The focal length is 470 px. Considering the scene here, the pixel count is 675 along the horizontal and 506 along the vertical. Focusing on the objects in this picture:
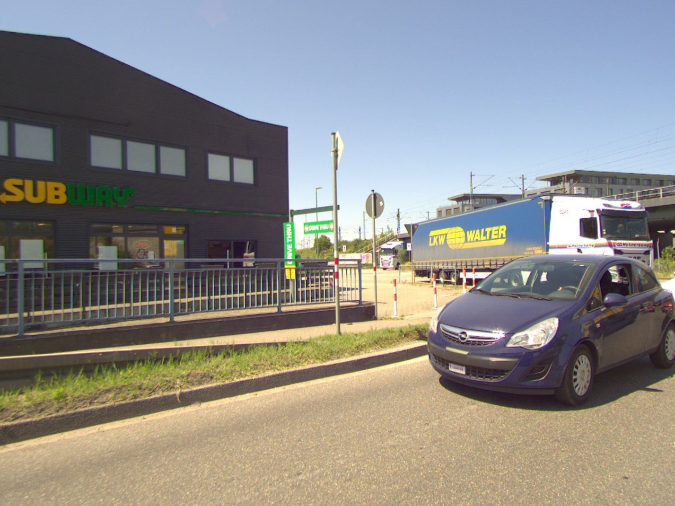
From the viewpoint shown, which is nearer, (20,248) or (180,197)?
(20,248)

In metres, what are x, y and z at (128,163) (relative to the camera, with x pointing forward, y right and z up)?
(16.41, -7.33, 3.01)

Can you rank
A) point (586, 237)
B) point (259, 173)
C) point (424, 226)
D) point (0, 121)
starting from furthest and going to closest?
point (424, 226) > point (259, 173) > point (586, 237) > point (0, 121)

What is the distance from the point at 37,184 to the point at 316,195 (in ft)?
144

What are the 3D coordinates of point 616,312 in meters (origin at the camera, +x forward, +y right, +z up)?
(5.11, 3.02, -0.62)

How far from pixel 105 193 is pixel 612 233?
18.3 meters

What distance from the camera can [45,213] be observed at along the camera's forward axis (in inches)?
568

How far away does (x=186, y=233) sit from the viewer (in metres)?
17.9

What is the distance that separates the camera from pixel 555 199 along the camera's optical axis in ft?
66.2

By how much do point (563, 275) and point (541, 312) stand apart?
7.07ft

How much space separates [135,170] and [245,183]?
463 centimetres

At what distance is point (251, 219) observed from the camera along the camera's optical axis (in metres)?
19.9

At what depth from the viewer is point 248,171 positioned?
2002 cm

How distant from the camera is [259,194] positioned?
20.2 metres

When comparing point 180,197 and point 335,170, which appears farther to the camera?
point 180,197

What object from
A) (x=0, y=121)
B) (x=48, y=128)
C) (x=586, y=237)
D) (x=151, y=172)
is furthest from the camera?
(x=586, y=237)

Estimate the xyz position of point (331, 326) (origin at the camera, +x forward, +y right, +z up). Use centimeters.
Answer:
(956, -12, -144)

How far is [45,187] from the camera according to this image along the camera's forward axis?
1433cm

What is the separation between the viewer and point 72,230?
1497 cm

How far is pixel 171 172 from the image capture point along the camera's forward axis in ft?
57.5

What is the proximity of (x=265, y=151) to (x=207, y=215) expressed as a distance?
4.11 m

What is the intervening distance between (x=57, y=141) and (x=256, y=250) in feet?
27.2

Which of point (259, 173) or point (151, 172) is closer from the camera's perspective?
point (151, 172)
